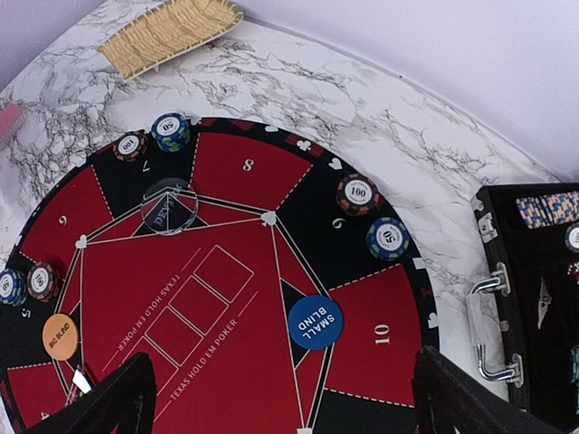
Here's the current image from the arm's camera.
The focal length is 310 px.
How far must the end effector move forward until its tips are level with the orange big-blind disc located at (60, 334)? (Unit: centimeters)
Approx. 10.6 centimeters.
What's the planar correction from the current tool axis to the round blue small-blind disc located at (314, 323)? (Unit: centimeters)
Aligning the claw with the round blue small-blind disc located at (314, 323) in the gripper frame takes 2.7 centimeters to the right and 11.0 centimeters down.
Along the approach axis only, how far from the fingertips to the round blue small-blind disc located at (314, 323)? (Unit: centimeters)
The round blue small-blind disc located at (314, 323) is 13.0 centimeters ahead.
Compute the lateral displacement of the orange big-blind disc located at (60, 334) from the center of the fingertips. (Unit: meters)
Should be 0.224 meters to the left.
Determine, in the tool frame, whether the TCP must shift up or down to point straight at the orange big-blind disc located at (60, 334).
For pointing at the orange big-blind disc located at (60, 334), the required vertical shift in the gripper frame is down.
